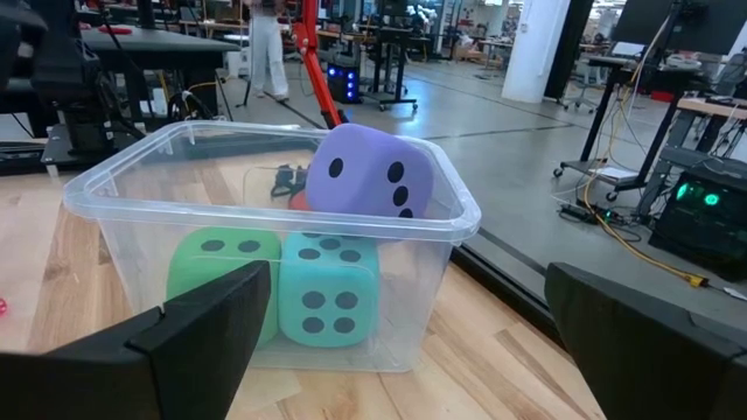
Estimate the camera's range to the cyan die at pixel (327, 288). Use centimeters. Return JSON.
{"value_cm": 25.4}
Say how far the tool tip is from the green die at pixel (210, 261). Use centimeters. Return JSON.
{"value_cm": 17.3}
Give the two-axis move, ignoring depth, that centers the gripper on the cyan die at pixel (327, 288). Use centimeters. Return JSON. Count right and down as positive.
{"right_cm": -4.2, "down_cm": 8.2}
From the tips of the fingers, how far forward along the approach axis is the purple-blue die at pixel (370, 173)? Use centimeters. Return JSON.
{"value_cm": 17.9}
In the left-right direction, how far is the purple-blue die at pixel (370, 173) from the fingers? Use centimeters. Return JSON. Use signs: + is right.
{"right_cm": -1.3}
